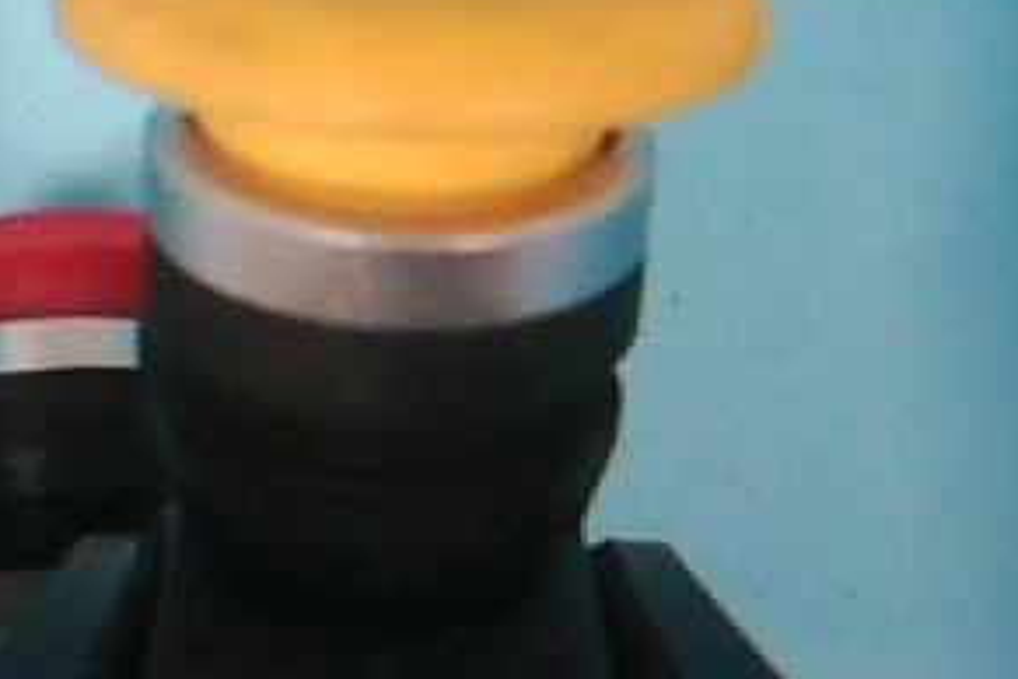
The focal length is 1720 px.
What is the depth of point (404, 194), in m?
0.088
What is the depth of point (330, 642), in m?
0.097
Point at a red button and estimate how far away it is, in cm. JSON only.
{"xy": [15, 348], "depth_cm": 18.2}
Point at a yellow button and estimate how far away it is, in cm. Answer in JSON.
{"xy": [404, 64], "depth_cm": 8.1}
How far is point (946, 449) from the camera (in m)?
0.210
